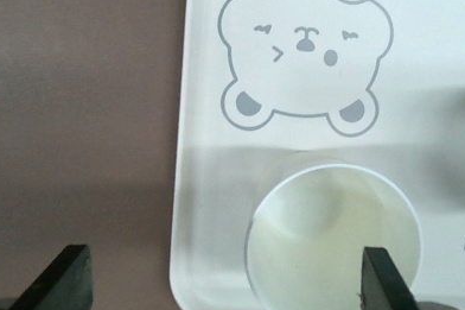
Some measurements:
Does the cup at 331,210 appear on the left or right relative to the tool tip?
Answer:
right
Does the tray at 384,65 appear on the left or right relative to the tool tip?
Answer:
right
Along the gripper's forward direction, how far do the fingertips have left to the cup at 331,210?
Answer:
about 11.0 cm
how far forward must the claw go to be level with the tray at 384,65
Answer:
about 11.5 cm
